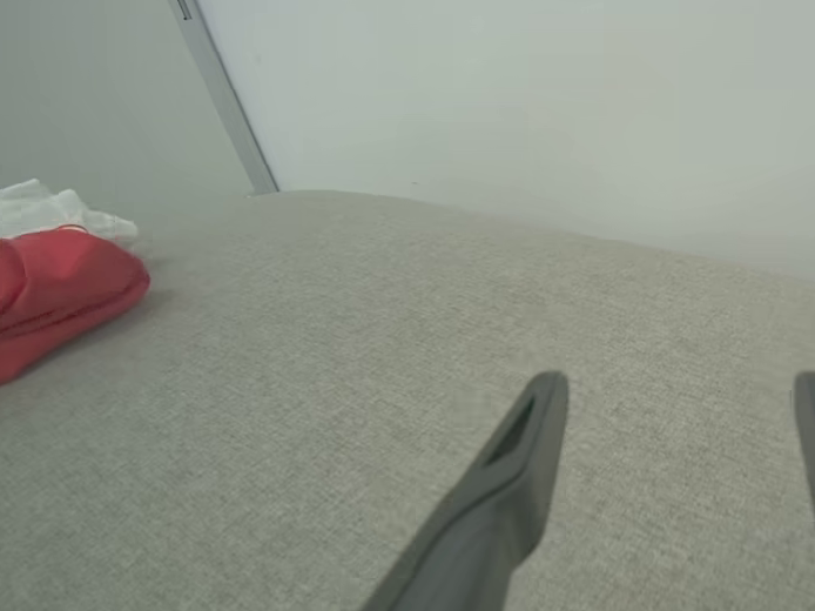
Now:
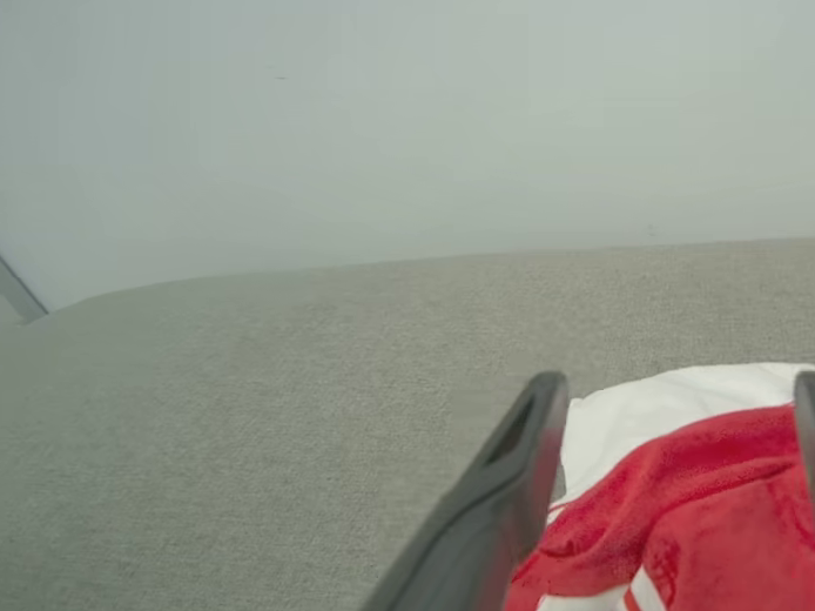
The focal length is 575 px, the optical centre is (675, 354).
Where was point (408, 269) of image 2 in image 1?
[653, 267]
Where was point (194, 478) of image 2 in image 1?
[233, 585]
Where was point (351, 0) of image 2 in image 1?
out of view
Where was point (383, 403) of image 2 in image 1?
[574, 556]
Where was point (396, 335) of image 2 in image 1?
[622, 393]
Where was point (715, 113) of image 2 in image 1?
out of view
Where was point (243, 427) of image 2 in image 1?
[345, 498]
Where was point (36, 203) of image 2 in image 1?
[290, 76]
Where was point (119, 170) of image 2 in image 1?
[369, 57]
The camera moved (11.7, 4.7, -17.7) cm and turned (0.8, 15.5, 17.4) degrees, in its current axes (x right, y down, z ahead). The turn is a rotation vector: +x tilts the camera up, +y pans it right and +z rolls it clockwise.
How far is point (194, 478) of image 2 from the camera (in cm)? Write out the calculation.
Same point in image 1: (233, 585)
Lens distortion: too large to triangulate
Depth by eye ≈ 30.6 cm
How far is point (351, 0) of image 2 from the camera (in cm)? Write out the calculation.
Same point in image 1: out of view, so can't triangulate
Depth by eye ≈ 53.9 cm
